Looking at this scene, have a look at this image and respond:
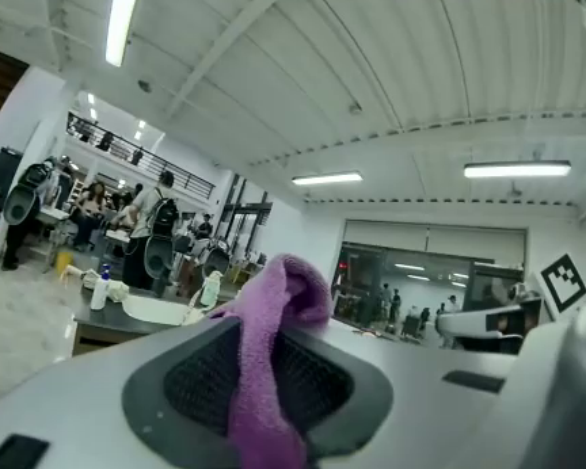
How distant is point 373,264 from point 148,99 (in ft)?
16.590

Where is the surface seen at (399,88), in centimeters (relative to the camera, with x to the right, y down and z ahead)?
(102.4, -127.2, 157.0)

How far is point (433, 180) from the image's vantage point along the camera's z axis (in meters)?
2.853

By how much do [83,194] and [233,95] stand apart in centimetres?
295.2

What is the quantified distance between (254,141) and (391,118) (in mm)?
1990

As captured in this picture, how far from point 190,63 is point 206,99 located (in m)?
0.600

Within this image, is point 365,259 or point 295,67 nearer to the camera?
point 295,67

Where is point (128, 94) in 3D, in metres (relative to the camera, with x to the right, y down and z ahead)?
(-2.328, -2.098, 1.986)

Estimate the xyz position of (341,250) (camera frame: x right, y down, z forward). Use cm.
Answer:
(107.6, 34.9, 466.6)

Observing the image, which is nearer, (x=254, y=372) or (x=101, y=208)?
(x=254, y=372)

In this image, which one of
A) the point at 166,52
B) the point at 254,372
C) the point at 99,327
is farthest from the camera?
the point at 166,52

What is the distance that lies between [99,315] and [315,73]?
90.31 inches

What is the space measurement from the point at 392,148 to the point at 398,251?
7.941 feet

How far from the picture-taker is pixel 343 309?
14.158 feet

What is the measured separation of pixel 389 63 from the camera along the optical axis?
1339 mm

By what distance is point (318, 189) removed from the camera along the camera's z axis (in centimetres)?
431.0

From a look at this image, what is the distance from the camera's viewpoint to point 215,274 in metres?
1.174

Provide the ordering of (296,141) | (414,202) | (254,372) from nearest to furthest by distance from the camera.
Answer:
(254,372) < (296,141) < (414,202)

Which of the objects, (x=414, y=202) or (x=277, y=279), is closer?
(x=277, y=279)

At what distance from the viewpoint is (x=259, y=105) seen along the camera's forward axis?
7.150 ft

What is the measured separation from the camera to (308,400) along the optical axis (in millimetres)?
75

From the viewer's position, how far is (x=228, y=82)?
6.048ft

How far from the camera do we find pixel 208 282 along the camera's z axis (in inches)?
45.12
